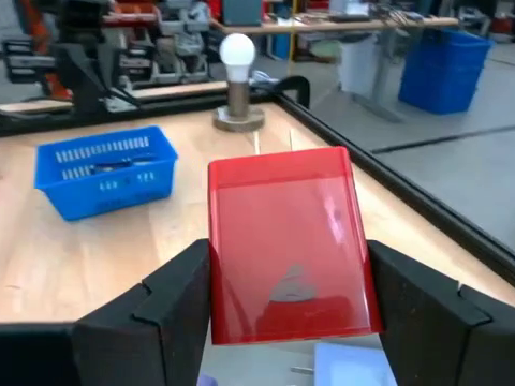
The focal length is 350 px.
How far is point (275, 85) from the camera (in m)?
0.730
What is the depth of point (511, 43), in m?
4.945
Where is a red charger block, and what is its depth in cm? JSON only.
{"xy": [291, 267], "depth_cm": 9.8}
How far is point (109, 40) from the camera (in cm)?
46.3
